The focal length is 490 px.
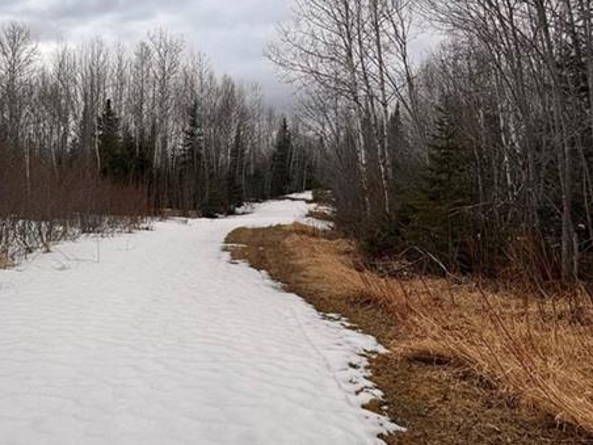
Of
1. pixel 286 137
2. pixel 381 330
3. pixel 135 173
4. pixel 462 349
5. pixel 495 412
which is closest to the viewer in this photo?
pixel 495 412

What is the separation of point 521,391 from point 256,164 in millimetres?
53497

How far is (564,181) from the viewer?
886 centimetres

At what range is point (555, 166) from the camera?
420 inches

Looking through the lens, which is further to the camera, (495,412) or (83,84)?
(83,84)

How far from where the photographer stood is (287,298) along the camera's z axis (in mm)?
8098

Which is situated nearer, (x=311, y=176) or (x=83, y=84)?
(x=83, y=84)

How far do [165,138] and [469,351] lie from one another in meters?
38.0

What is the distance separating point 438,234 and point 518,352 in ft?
20.3

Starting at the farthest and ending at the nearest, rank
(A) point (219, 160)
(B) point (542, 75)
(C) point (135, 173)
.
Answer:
(A) point (219, 160) > (C) point (135, 173) > (B) point (542, 75)

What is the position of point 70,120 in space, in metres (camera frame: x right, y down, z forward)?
(-16.68, -7.54, 32.81)

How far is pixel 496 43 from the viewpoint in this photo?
998 cm

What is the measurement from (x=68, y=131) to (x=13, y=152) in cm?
2156

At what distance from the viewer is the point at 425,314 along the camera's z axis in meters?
6.11

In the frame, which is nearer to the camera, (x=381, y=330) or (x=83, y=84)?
(x=381, y=330)

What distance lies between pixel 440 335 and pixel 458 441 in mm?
1972

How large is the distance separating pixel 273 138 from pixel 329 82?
47.1 m

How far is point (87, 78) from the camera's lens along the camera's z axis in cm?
3547

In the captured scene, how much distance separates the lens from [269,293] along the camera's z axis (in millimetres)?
8466

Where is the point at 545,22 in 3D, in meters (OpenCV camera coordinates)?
(3.87, -3.32, 8.86)

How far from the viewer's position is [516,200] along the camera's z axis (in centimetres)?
1018

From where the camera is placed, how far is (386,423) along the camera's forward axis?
12.1 ft

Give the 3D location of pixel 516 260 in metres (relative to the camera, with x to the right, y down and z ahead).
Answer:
(2.50, 0.40, 6.76)
